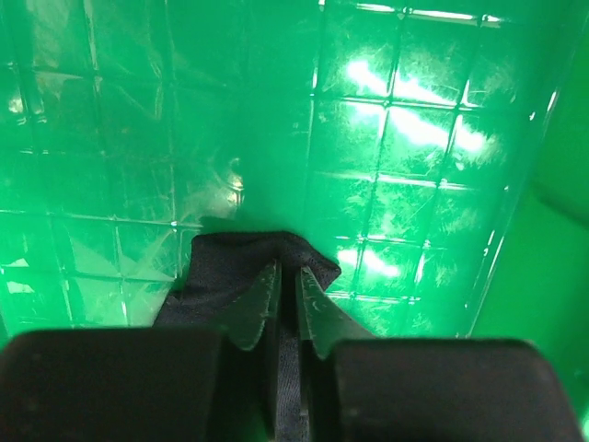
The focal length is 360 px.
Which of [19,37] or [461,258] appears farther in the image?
[461,258]

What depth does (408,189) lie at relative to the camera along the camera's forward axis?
0.454 ft

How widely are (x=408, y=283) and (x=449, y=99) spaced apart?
0.08 meters

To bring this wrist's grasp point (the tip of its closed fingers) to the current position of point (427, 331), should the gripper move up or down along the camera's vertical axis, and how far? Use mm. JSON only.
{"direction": "down", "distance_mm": 31}

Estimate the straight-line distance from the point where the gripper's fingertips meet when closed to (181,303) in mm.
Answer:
50

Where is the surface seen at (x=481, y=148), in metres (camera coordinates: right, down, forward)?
(0.069, -0.028, 0.131)

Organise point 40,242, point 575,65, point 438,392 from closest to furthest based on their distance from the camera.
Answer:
1. point 438,392
2. point 575,65
3. point 40,242

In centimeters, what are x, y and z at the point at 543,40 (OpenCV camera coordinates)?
(8.1, -6.0, 11.6)

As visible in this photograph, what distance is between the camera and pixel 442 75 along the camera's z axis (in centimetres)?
12.1

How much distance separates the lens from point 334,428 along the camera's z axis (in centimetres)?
3.7

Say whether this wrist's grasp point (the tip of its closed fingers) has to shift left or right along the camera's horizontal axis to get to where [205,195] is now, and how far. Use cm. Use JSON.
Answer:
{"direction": "left", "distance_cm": 3.3}

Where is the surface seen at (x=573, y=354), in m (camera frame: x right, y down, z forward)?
(0.087, 0.041, 0.111)

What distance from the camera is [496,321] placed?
149 millimetres

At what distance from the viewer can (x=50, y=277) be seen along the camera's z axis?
15.7 centimetres

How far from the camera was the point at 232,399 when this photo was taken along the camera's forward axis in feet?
0.10

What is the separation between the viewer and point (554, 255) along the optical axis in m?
0.12

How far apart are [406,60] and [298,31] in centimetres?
3.7

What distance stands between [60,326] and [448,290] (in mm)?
181

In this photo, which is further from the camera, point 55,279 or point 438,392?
point 55,279

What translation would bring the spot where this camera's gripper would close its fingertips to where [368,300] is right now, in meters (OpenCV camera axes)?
(0.034, 0.015, 0.011)

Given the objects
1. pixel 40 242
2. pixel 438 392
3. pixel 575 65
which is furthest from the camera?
pixel 40 242

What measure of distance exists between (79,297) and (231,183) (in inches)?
3.60

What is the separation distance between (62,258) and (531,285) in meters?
0.19

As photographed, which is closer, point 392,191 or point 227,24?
point 227,24

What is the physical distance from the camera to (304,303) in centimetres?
9.7

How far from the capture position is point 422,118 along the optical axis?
12.7 cm

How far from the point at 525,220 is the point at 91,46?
0.547 ft
